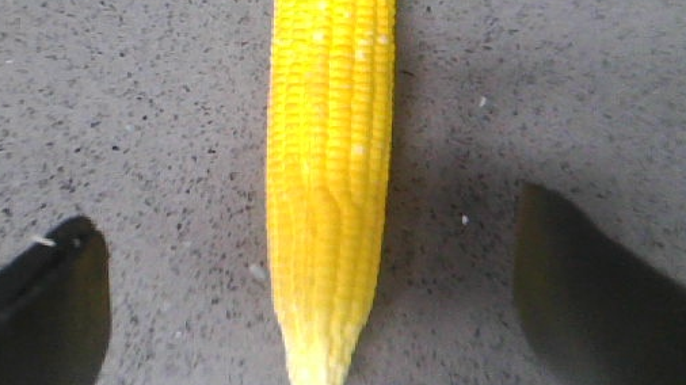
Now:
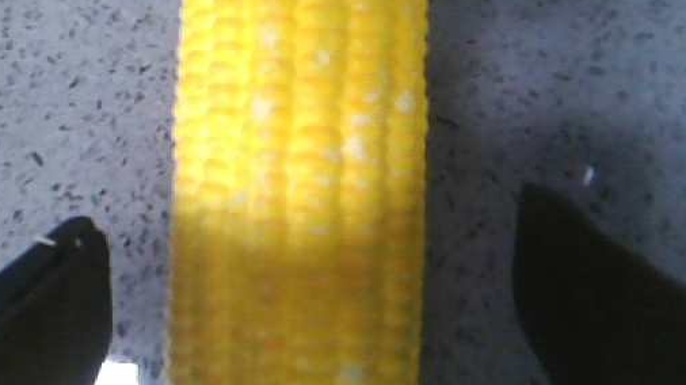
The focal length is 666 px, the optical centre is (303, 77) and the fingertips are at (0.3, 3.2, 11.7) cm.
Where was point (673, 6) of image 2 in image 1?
[528, 16]
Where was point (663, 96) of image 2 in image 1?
[523, 62]
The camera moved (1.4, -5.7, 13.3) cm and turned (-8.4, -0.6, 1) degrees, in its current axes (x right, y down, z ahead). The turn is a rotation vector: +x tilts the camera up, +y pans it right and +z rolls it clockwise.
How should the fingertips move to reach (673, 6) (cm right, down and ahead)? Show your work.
In image 1: (528, 16)
Lens distortion: small
Corrected for the turn = (528, 16) rotated by (8.4, 0.6, -1) degrees = (540, -89)
Shift in x = 540 - 673 = -133 px
Pixels from centre = 540 - 303 = 237 px
Depth = (focal length * move right - pixels from centre * move ahead) / shift = (666 * 1.4 - 237 * 13.3) / (-133) = (932.4 - 3152.1) / (-133) = -2219.7 / (-133) = 16.7 cm
Right of the camera = (x - centre x) * depth / focal length = (673 - 303) * 16.7 / 666 = 9.3 cm
Down from the camera = (y - centre y) * depth / focal length = (6 - 77) * 16.7 / 666 = -1.8 cm
From the fingertips = (right, down, depth) - fingertips = (9.3, -1.8, 16.7) - (0.3, 3.2, 11.7) = (9.0, -5.0, 5.0) cm
Would closing now pinch that exact spot? no
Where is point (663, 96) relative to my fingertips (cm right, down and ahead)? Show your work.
In image 1: (523, 62)
Lens distortion: small
Corrected for the turn = (523, 62) rotated by (8.4, 0.6, -1) degrees = (533, -41)
Shift in y = -41 - 96 = -137 px
Pixels from centre = -41 - 77 = -118 px
Depth = (focal length * move down - pixels from centre * move ahead) / shift = (666 * (-5.7) - (-118) * 13.3) / (-137) = (-3796.2 - (-1569.4)) / (-137) = -2226.8 / (-137) = 16.3 cm
Right of the camera = (x - centre x) * depth / focal length = (663 - 303) * 16.3 / 666 = 8.8 cm
Down from the camera = (y - centre y) * depth / focal length = (96 - 77) * 16.3 / 666 = 0.5 cm
From the fingertips = (right, down, depth) - fingertips = (8.8, 0.5, 16.3) - (0.3, 3.2, 11.7) = (8.5, -2.7, 4.6) cm
Would closing now pinch that exact spot? no
